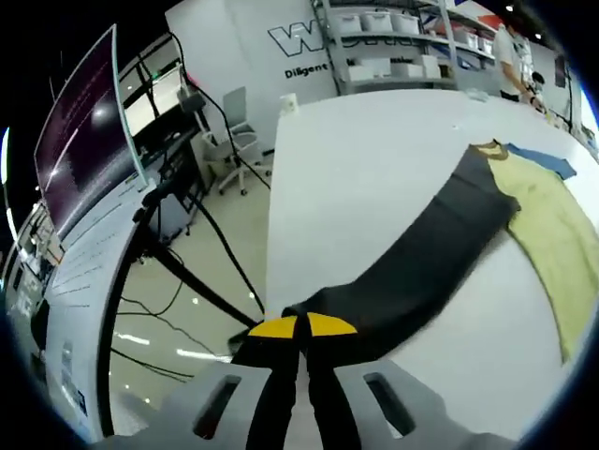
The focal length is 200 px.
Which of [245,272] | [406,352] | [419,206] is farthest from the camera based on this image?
[245,272]

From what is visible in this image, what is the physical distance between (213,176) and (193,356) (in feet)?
6.510

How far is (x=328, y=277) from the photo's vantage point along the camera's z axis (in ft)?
0.649

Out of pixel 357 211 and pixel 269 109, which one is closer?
pixel 357 211

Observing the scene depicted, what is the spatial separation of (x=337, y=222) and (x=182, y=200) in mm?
1866

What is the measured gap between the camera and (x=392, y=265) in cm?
17.6

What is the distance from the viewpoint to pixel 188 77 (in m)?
1.503

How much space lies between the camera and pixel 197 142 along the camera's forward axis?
179.1 centimetres

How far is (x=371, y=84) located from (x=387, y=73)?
331 millimetres

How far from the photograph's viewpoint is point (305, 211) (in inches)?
10.97

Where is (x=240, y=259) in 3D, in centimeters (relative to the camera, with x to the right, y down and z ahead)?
(-44.2, 24.3, 132.7)

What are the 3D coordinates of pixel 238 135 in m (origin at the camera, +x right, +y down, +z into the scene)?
(-0.657, -0.892, 1.789)

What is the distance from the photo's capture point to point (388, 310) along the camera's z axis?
13.7 centimetres

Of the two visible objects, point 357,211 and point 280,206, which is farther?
point 280,206

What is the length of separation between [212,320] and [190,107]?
209.1 centimetres

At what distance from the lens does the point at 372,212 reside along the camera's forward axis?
243 mm

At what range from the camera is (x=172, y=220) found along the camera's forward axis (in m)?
1.670
